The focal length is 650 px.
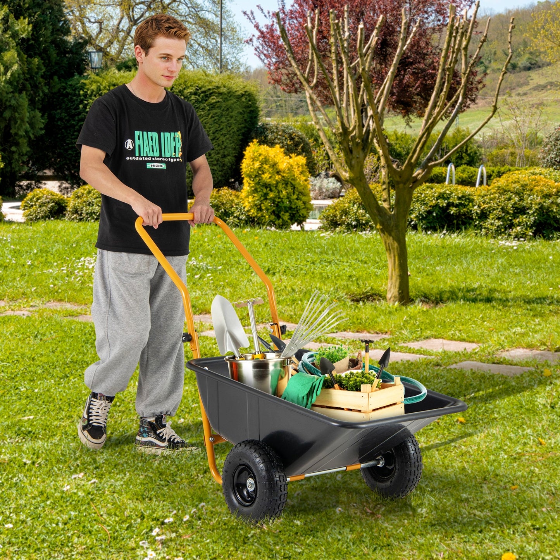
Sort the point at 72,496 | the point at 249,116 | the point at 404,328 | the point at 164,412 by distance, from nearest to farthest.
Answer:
the point at 72,496 → the point at 164,412 → the point at 404,328 → the point at 249,116

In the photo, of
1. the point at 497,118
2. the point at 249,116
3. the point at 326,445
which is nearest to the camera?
the point at 326,445

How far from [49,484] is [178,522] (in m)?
0.67

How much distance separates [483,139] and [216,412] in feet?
91.3

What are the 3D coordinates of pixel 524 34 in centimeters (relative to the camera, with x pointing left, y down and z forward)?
(-713, -716, 1894)

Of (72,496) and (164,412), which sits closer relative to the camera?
(72,496)

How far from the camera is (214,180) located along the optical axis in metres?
14.6

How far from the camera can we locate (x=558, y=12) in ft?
64.7

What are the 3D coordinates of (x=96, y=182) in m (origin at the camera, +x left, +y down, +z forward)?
(0.76, -0.40, 2.69)

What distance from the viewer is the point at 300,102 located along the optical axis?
4700 cm

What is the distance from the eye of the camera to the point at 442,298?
19.6ft

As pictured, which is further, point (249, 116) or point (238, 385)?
point (249, 116)

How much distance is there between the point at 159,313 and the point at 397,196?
10.1ft

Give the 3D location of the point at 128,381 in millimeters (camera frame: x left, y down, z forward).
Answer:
(706, 474, 3021)

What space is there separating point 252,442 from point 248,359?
11.7 inches

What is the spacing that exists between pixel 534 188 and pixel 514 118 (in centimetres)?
1724

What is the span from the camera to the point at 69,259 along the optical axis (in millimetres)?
7496

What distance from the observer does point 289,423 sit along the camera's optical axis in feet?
7.15

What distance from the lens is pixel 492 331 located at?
498cm

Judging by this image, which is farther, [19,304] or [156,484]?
[19,304]

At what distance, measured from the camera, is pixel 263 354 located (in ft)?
8.09

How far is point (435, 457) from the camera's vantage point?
2979mm

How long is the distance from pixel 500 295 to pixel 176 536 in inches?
174
